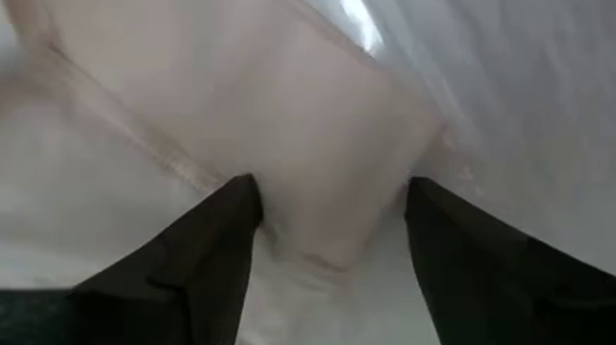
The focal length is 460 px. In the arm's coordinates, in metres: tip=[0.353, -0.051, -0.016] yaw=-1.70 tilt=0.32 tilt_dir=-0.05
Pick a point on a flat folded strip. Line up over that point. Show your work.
Flat folded strip: pixel (317, 183)
Where the gripper would land: (328, 199)
Offset right in the image ≈ -0.003 m
Offset up in the image ≈ 0.005 m
Image right, in the arm's axes = (cos(yaw), sin(yaw)) = (cos(-1.70), sin(-1.70)) = (-0.129, -0.992)
Image up, in the arm's axes = (-sin(yaw), cos(yaw)) = (0.992, -0.129)
Move = offset right × image right + offset up × image up = -0.003 × (-0.129, -0.992) + 0.005 × (0.992, -0.129) = (0.005, 0.002) m
New position = tip + move = (0.353, -0.051) + (0.005, 0.002) = (0.358, -0.049) m
Distance to move = √(0.005² + 0.002²) = 0.005 m
Lined up to begin with (within 0.02 m)? 0.005 < 0.02, so yes
